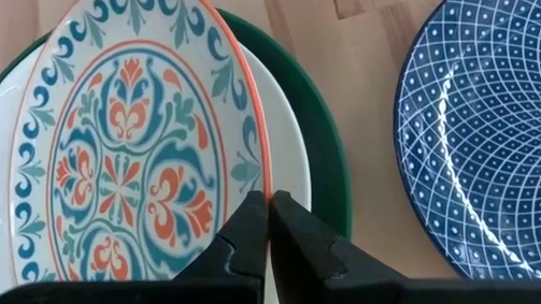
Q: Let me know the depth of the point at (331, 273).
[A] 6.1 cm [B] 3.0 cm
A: A
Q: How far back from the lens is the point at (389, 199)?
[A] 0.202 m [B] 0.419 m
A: A
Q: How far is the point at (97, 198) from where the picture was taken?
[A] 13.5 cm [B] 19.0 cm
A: B
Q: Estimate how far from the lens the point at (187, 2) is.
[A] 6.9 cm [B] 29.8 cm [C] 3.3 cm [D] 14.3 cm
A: D
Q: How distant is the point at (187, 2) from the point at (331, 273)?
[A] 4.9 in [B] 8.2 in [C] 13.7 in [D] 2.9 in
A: A
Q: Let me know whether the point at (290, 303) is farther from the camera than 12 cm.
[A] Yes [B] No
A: B
